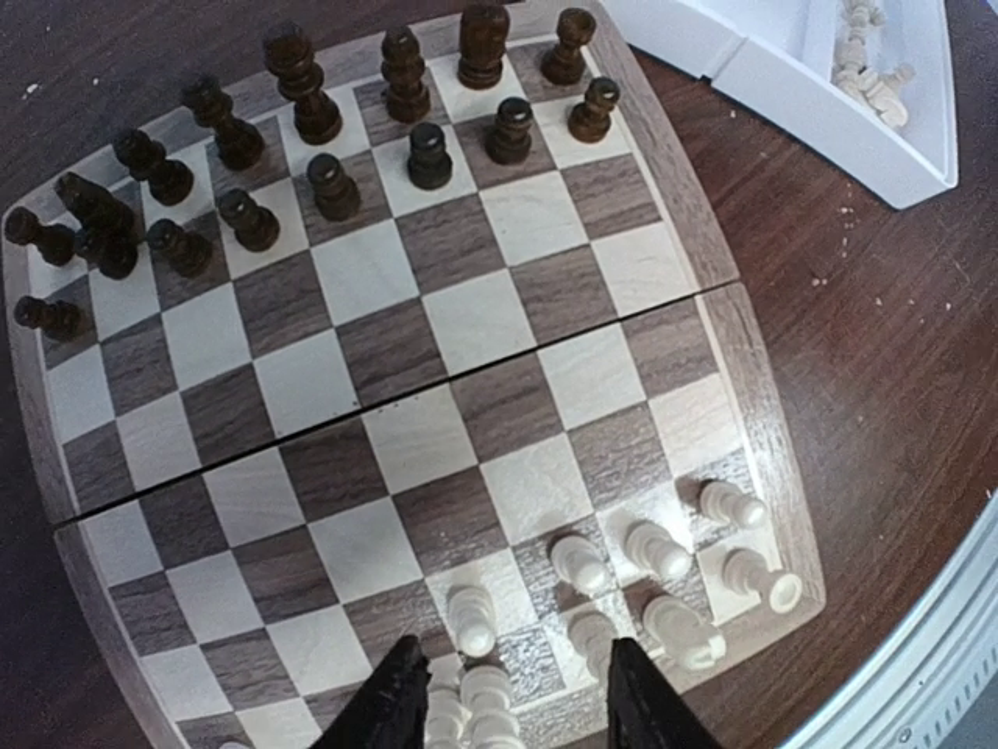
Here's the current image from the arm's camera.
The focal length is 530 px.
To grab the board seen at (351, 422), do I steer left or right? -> left
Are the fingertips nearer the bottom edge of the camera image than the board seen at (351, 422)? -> yes
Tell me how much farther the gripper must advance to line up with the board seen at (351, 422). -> about 8.2 centimetres
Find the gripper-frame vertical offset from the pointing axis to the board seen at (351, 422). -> up: 0.9 centimetres
